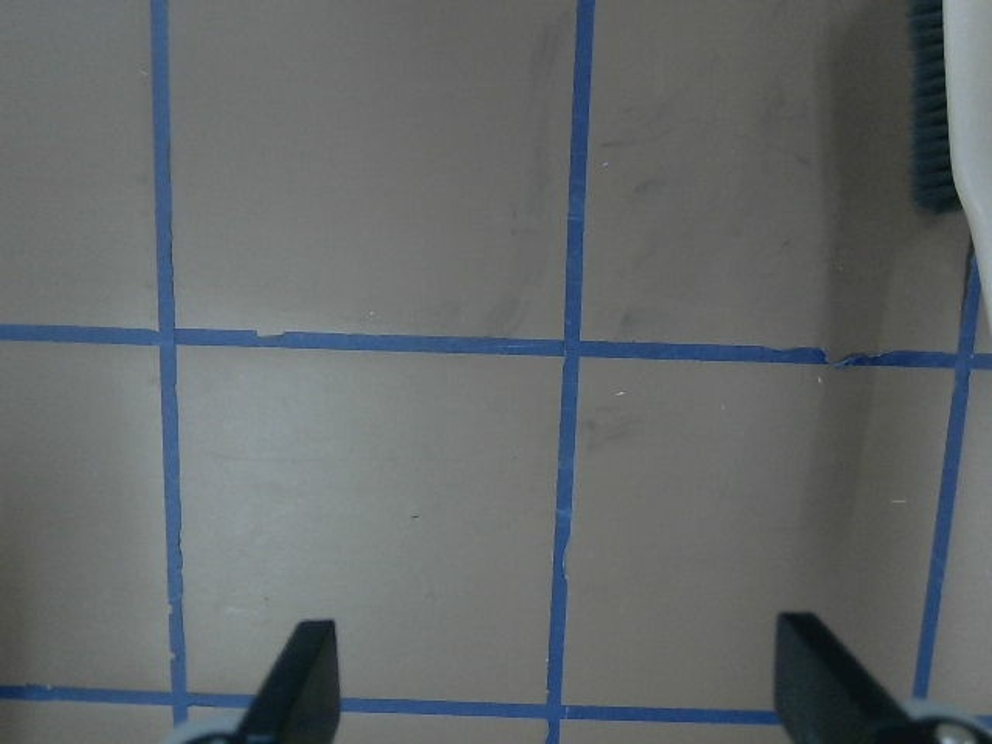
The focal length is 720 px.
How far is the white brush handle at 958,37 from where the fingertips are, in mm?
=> 372 millimetres.
